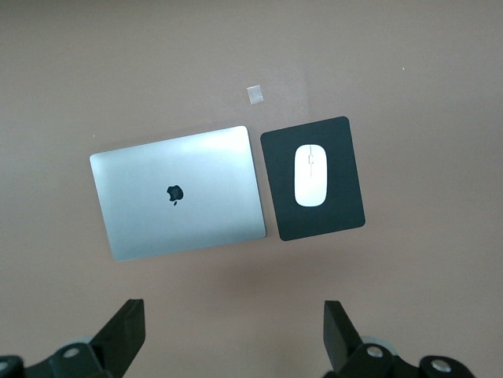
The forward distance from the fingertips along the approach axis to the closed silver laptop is 40.7 centimeters.
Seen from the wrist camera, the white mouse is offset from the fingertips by 11.5 centimeters to the right.
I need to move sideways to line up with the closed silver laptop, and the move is 12.9 centimeters to the left.
